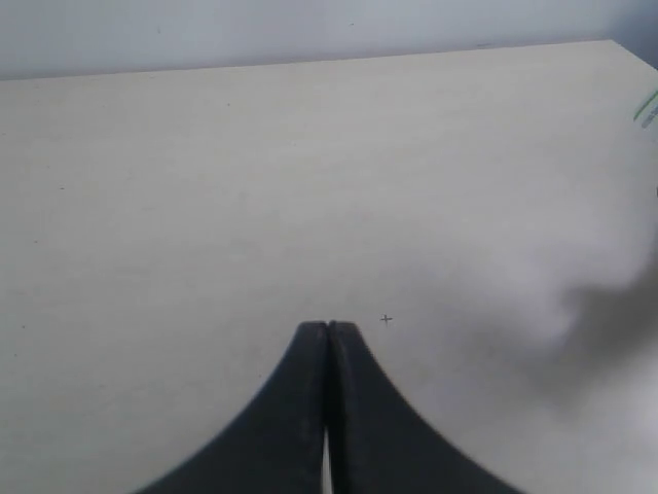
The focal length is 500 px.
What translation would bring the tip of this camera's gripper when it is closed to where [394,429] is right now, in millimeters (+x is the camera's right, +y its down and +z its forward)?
(8, -2, -45)

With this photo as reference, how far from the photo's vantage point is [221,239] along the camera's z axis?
432mm

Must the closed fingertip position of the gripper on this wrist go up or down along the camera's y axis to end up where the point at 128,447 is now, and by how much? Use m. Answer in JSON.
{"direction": "down", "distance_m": 0.102}

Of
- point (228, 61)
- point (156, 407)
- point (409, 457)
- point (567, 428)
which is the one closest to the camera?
point (409, 457)

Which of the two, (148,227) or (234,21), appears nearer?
(148,227)

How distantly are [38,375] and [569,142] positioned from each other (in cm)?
62.3

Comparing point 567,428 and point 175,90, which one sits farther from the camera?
point 175,90

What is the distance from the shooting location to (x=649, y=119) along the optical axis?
28.64 inches

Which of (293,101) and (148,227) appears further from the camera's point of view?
(293,101)

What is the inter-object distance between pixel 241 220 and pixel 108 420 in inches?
7.58

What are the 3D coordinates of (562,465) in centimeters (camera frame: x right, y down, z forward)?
(16.2, 16.6, 35.1)

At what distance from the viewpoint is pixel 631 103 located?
2.504 ft

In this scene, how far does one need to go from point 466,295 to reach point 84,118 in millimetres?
404

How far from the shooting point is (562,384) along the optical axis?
1.299 feet

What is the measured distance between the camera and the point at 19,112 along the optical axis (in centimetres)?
49.6

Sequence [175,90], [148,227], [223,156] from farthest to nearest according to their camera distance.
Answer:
[175,90] → [223,156] → [148,227]

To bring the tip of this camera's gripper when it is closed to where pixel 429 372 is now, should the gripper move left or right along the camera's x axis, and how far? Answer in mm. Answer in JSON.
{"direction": "right", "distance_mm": 75}

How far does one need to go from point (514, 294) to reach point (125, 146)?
38.7cm

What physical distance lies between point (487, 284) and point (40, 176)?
404mm

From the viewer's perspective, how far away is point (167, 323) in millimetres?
368

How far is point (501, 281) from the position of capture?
1.505 feet

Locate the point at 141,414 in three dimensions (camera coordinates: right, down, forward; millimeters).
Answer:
(-117, 120, 321)

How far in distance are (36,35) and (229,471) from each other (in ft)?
1.900

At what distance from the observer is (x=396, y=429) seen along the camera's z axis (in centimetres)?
7.4

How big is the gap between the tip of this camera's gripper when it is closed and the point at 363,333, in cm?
27.9

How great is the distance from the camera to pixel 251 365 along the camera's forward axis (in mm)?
357

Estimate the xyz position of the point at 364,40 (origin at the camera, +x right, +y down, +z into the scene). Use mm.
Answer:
(52, -254, 706)
